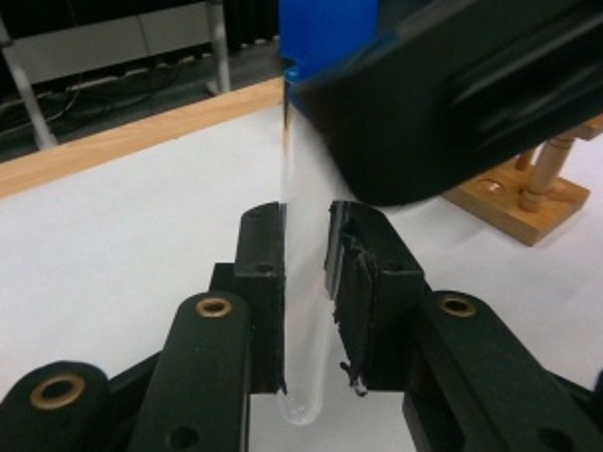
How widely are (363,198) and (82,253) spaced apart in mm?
262

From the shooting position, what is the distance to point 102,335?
0.754 feet

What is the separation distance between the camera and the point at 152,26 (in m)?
1.59

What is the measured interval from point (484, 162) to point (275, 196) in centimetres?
26.7

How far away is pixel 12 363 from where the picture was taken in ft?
0.70

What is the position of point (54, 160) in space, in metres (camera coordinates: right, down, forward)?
(-0.239, -0.064, 0.400)

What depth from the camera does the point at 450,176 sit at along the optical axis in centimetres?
6.6

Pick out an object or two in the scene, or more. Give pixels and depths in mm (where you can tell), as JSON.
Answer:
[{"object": "clear test tube", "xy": [305, 285]}, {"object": "blue cap", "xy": [325, 30], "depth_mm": 58}]

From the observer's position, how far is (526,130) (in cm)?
6.1

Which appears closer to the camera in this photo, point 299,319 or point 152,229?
point 299,319

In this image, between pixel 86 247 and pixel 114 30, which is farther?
pixel 114 30

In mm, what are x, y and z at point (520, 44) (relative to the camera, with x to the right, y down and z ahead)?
(28, -23, 57)

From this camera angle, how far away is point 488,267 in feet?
0.90

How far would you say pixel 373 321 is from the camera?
7.5 centimetres

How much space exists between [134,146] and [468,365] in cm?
42.0

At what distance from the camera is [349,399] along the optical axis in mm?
207

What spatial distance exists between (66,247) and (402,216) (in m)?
0.23

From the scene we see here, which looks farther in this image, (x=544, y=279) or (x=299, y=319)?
(x=544, y=279)
